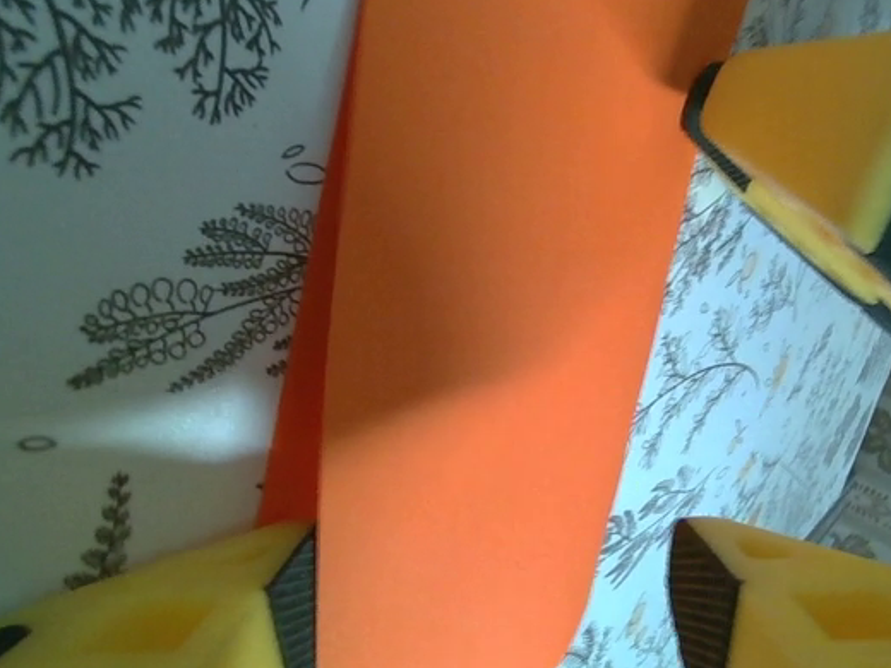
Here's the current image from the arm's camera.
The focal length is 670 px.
How far are the tips of the gripper jaws from the paper at (485,319)?
approx. 36 mm
